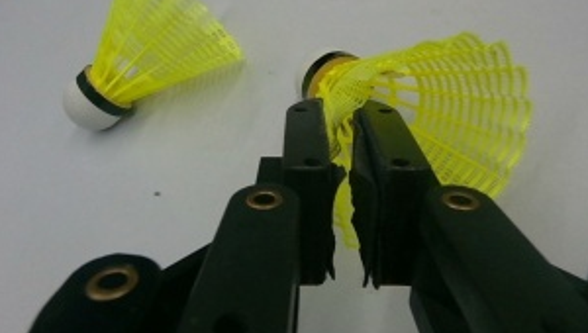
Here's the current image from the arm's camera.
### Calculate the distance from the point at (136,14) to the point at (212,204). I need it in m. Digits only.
0.085

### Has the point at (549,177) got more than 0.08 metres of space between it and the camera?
yes

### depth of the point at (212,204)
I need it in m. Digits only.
0.169

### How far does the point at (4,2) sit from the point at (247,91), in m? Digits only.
0.250

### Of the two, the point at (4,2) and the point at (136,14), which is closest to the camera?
point at (136,14)

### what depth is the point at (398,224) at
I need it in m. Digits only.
0.084

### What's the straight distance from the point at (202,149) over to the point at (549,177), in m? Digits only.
0.133

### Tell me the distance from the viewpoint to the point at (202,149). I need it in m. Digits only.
0.185

